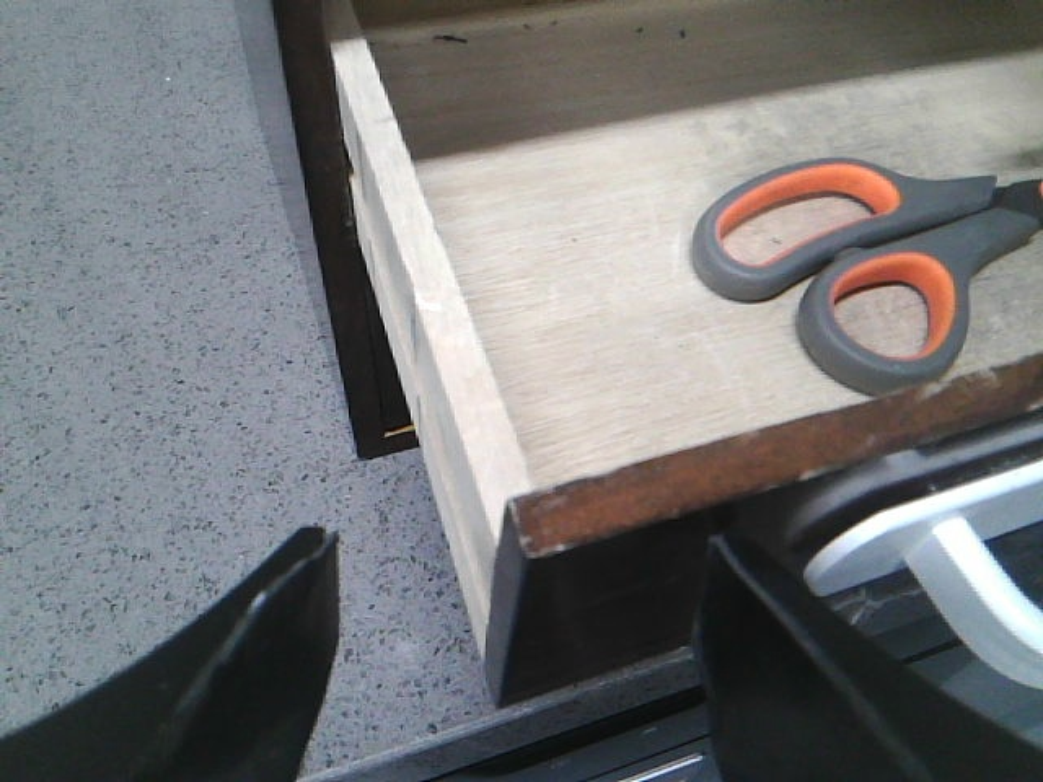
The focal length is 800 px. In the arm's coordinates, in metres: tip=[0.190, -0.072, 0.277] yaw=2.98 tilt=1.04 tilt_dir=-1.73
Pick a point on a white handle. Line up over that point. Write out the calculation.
White handle: at (932, 533)
Going straight down, the gripper lands at: (519, 587)
Gap right in the image ≈ 0.070 m
Gap up in the image ≈ 0.018 m
Image right, in the arm's axes = (cos(yaw), sin(yaw)) = (cos(2.98), sin(2.98)) = (-0.987, 0.161)
Image up, in the arm's axes = (-sin(yaw), cos(yaw)) = (-0.161, -0.987)
Move = gap right · image right + gap up · image up = 0.070 · (-0.987, 0.161) + 0.018 · (-0.161, -0.987) = (-0.072, -0.006) m
New position = tip + move = (0.190, -0.072) + (-0.072, -0.006) = (0.118, -0.078) m
Length of the move = √((-0.072)² + (-0.006)²) = 0.072 m
Lined up before moving (within 0.02 m)? 0.072 ≥ 0.02, so no
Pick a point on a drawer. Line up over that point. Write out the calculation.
Drawer: at (541, 147)
Going straight down, the gripper lands at: (519, 587)
Gap right in the image ≈ 0.006 m
Gap up in the image ≈ 0.179 m
Image right, in the arm's axes = (cos(yaw), sin(yaw)) = (cos(2.98), sin(2.98)) = (-0.987, 0.161)
Image up, in the arm's axes = (-sin(yaw), cos(yaw)) = (-0.161, -0.987)
Move = gap right · image right + gap up · image up = 0.006 · (-0.987, 0.161) + 0.179 · (-0.161, -0.987) = (-0.035, -0.176) m
New position = tip + move = (0.190, -0.072) + (-0.035, -0.176) = (0.155, -0.248) m
Length of the move = √((-0.035)² + (-0.176)²) = 0.179 m
Lined up before moving (within 0.02 m)? 0.179 ≥ 0.02, so no
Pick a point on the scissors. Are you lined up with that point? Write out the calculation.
Scissors: at (932, 232)
Going straight down, the gripper lands at: (519, 587)
Gap right in the image ≈ 0.124 m
Gap up in the image ≈ 0.138 m
Image right, in the arm's axes = (cos(yaw), sin(yaw)) = (cos(2.98), sin(2.98)) = (-0.987, 0.161)
Image up, in the arm's axes = (-sin(yaw), cos(yaw)) = (-0.161, -0.987)
Move = gap right · image right + gap up · image up = 0.124 · (-0.987, 0.161) + 0.138 · (-0.161, -0.987) = (-0.145, -0.116) m
New position = tip + move = (0.190, -0.072) + (-0.145, -0.116) = (0.045, -0.188) m
Length of the move = √((-0.145)² + (-0.116)²) = 0.186 m
Lined up (within 0.02 m)? 0.186 ≥ 0.02, so no
